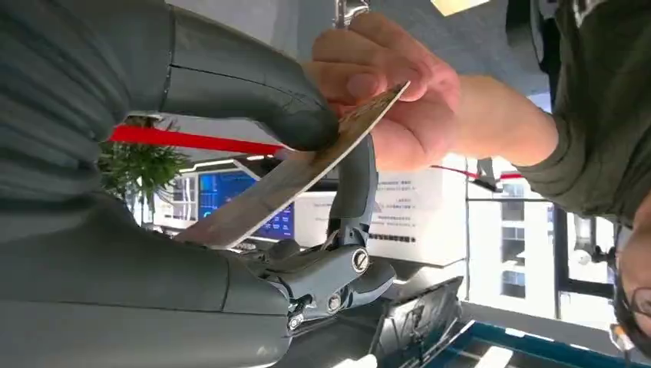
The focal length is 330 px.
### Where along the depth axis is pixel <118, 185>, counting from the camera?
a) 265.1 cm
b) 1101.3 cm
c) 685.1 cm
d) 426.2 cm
a)

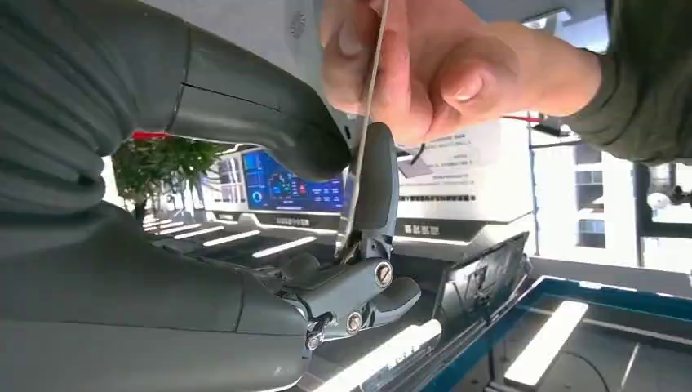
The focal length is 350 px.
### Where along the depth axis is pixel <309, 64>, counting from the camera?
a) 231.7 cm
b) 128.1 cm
b)

